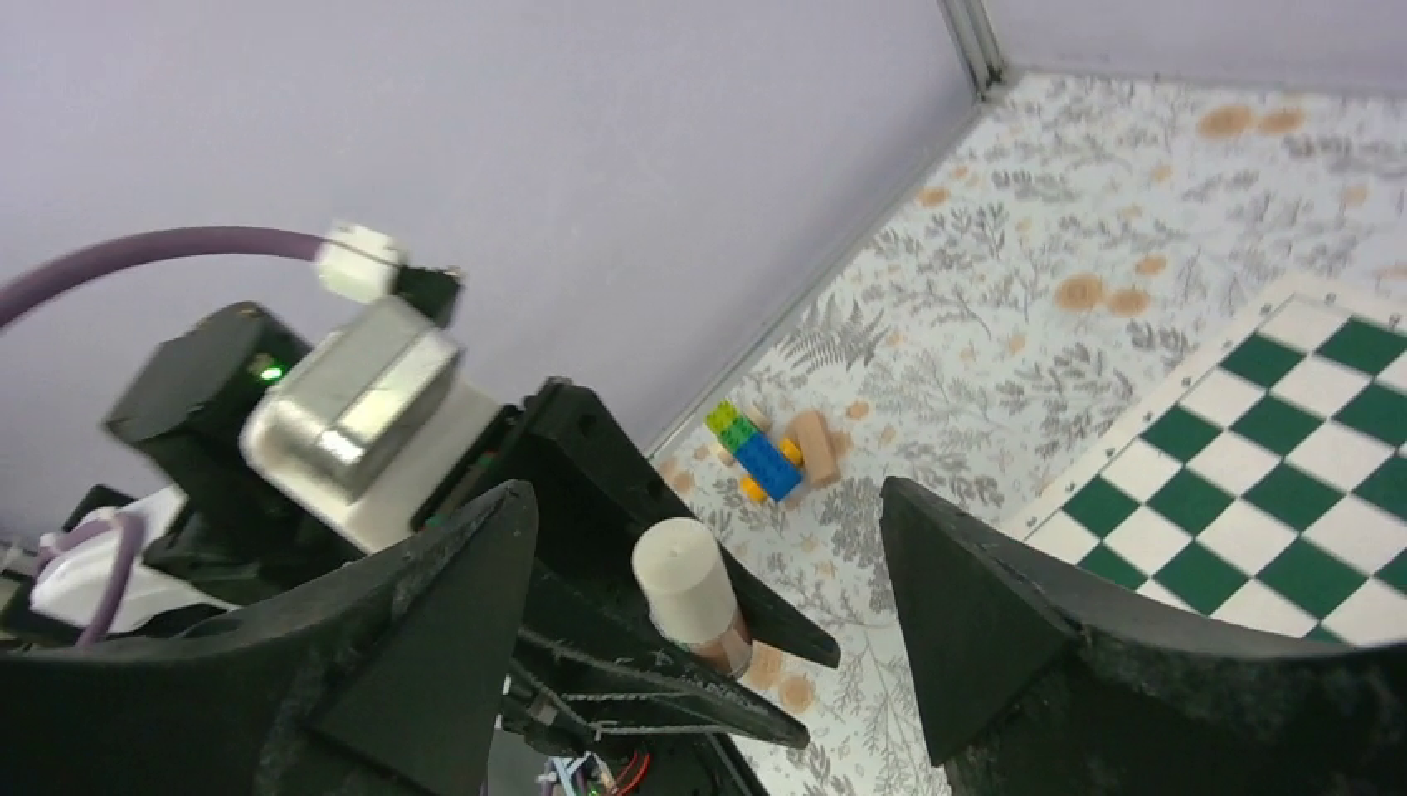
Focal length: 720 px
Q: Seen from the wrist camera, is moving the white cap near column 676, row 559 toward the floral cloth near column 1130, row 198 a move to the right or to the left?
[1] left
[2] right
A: 2
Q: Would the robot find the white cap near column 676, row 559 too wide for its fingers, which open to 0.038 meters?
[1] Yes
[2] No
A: 2
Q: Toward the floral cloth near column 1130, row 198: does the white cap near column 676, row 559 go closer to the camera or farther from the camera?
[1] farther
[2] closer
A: 1
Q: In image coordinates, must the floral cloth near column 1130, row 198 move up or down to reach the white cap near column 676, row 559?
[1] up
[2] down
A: 2
